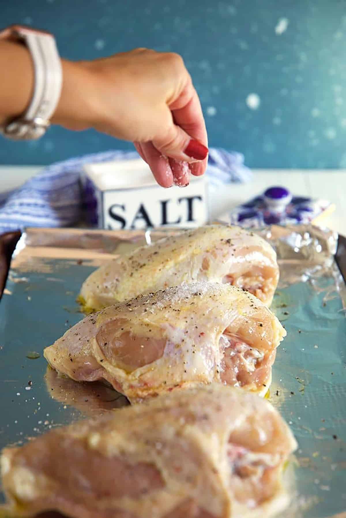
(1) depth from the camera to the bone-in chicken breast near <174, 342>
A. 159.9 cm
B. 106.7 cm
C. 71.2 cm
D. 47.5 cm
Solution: C
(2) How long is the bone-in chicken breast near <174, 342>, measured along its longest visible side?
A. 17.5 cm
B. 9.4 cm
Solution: A
